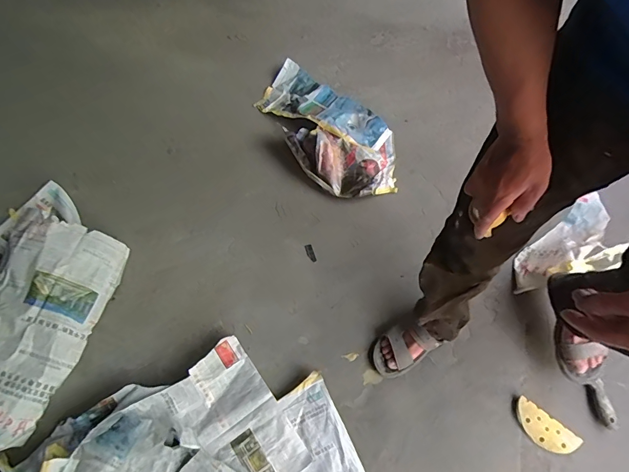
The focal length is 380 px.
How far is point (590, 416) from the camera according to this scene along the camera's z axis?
0.90 m

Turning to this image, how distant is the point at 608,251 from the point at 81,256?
133.1cm

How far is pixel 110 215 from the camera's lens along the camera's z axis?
3.837 ft

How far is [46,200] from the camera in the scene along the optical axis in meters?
1.02

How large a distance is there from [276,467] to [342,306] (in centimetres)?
40.8

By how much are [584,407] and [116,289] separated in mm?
1197

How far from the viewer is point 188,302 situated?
1016 millimetres

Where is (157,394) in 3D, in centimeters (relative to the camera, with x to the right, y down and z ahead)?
(-35.9, 35.9, 84.0)

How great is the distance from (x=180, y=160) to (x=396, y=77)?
0.98 meters

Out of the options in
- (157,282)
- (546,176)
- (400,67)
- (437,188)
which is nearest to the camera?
(546,176)

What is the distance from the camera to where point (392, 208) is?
46.06 inches

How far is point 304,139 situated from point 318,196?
0.21 m

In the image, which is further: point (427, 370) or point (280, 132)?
point (280, 132)

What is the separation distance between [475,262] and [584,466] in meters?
0.58

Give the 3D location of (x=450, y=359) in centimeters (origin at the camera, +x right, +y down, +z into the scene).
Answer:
(33.6, 30.7, 96.3)

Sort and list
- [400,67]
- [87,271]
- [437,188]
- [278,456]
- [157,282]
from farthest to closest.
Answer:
[400,67]
[437,188]
[157,282]
[87,271]
[278,456]

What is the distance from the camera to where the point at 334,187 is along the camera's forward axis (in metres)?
1.18

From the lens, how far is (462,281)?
0.78m

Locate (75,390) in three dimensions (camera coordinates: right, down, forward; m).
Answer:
(-0.586, 0.377, 0.892)

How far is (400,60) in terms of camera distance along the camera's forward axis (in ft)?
5.04

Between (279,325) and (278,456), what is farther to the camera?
(279,325)

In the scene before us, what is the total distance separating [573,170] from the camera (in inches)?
19.85

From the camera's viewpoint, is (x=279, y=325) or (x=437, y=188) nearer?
(x=279, y=325)
